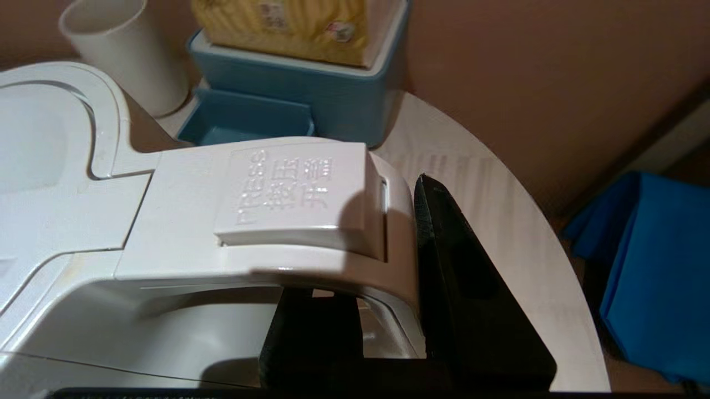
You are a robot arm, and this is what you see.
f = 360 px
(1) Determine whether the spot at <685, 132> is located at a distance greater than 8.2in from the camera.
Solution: yes
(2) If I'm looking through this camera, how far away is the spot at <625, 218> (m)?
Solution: 0.459
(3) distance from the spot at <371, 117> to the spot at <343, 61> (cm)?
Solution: 5.3
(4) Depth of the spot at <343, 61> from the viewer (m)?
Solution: 0.259
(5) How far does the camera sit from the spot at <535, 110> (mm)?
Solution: 464
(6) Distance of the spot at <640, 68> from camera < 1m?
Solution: yes
